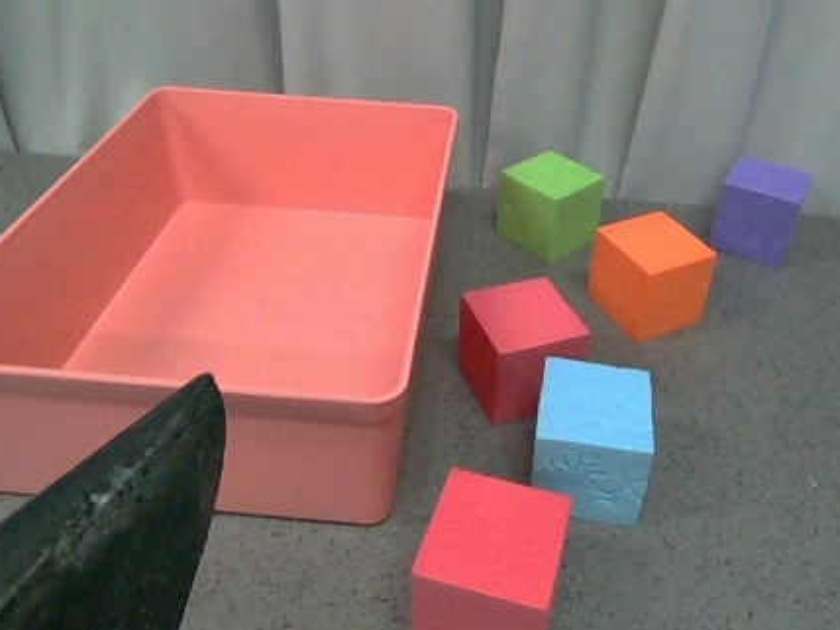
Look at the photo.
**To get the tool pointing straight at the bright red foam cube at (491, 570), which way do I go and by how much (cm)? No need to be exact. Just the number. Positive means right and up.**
[+0, -21]

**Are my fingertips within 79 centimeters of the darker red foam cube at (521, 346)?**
yes

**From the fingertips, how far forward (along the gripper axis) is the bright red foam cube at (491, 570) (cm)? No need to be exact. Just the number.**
14

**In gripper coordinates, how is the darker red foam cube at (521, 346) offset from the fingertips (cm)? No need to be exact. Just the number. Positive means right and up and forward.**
[+2, -20, +29]

